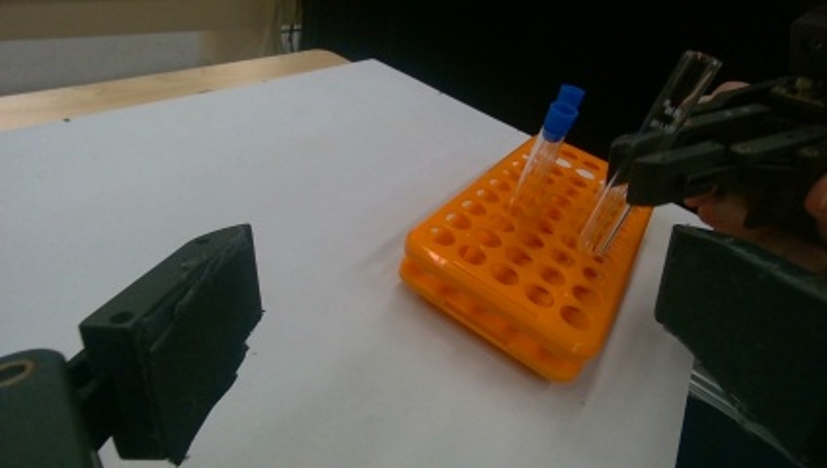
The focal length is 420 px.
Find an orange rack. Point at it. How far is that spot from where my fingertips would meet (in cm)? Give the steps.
Where the fingertips would meet: pixel (450, 241), depth ≈ 11.2 cm
Orange rack: pixel (494, 264), depth ≈ 25.3 cm
Ahead = object depth - fingertip depth = 25.3 - 11.2 = 14.1 cm
Right of the fingertips ≈ 3.9 cm
Down from the fingertips ≈ 1.6 cm
Total distance = sqrt(ahead^2 + right^2 + down^2) = sqrt(14.1^2 + 3.9^2 + 1.6^2) = 14.7 cm
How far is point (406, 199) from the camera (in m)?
0.371
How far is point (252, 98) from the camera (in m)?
0.454
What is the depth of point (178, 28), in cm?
148.9
